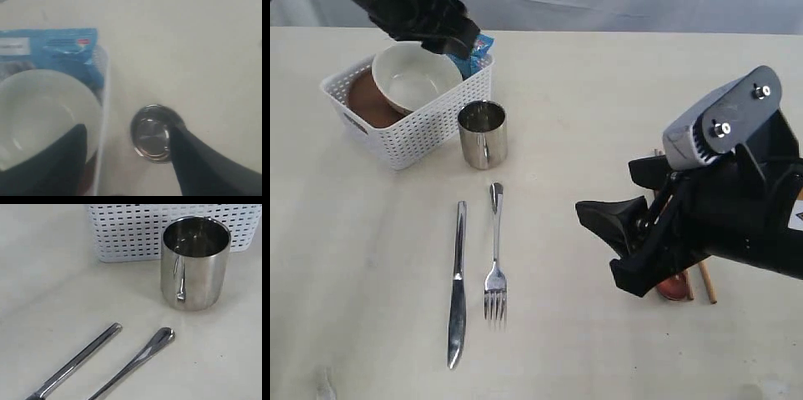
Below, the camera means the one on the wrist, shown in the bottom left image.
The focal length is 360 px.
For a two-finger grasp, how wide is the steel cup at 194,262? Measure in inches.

2.6

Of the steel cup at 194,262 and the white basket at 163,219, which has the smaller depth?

steel cup

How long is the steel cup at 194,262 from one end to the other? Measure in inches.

3.8

